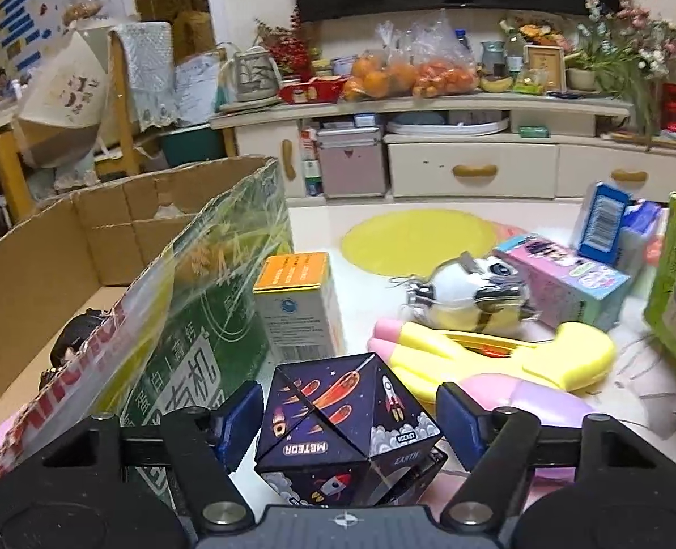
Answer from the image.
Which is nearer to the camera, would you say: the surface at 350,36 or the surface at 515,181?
the surface at 515,181
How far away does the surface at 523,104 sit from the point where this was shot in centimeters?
about 108.4 centimetres
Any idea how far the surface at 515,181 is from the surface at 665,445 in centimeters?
about 111.6 centimetres
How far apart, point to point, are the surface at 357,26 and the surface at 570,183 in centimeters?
about 98.0 centimetres
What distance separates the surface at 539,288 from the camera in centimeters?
about 23.6 centimetres
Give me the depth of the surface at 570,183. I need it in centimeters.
about 106.9 centimetres
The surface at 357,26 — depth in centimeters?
about 143.7 centimetres
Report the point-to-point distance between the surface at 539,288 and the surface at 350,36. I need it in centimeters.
about 154.0 centimetres
